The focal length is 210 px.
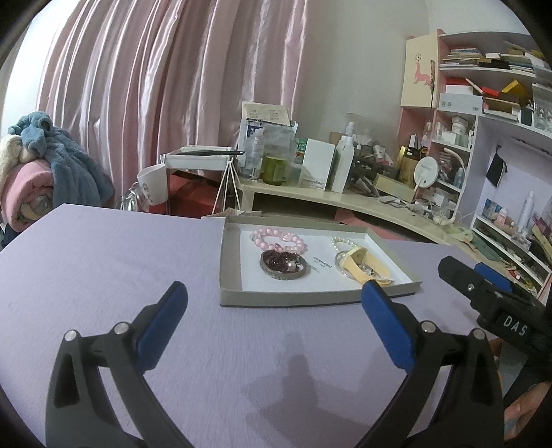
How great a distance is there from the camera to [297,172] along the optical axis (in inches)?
29.95

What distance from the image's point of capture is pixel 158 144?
82.5cm

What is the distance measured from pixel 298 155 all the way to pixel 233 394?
78.3cm

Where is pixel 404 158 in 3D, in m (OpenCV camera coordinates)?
(0.737, -0.385, 1.009)

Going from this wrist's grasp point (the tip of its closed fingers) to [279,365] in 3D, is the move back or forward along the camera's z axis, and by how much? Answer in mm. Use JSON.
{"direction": "forward", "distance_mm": 31}

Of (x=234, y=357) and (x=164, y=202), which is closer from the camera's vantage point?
(x=234, y=357)

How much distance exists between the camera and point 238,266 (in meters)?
0.286

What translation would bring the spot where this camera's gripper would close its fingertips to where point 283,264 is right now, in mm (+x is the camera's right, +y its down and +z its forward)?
(12, 20, 165)

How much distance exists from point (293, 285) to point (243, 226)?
155 millimetres

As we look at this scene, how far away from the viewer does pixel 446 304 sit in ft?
0.836

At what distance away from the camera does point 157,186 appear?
1.782ft

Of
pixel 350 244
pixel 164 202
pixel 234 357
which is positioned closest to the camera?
pixel 234 357

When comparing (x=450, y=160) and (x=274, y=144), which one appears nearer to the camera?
(x=274, y=144)

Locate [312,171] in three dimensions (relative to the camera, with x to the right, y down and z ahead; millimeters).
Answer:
(143, -208, 784)

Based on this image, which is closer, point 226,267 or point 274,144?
point 226,267

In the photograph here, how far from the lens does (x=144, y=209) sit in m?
0.677

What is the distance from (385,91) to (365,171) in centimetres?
57.0

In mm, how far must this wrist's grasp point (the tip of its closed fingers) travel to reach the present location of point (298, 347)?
102

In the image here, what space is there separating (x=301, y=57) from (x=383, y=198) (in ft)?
2.533

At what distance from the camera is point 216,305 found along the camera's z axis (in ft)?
0.710

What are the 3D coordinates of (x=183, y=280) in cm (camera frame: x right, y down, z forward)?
(-11.4, 6.8, 24.0)

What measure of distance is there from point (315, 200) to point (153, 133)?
0.788m

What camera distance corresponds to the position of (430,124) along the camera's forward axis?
0.804m

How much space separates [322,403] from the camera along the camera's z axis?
12.8 centimetres

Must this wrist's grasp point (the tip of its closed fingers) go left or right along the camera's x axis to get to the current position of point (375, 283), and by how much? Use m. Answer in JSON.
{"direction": "right", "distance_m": 0.053}

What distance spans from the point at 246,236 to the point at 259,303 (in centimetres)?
16.0

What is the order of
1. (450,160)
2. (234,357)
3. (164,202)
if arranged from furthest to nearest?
(450,160)
(164,202)
(234,357)
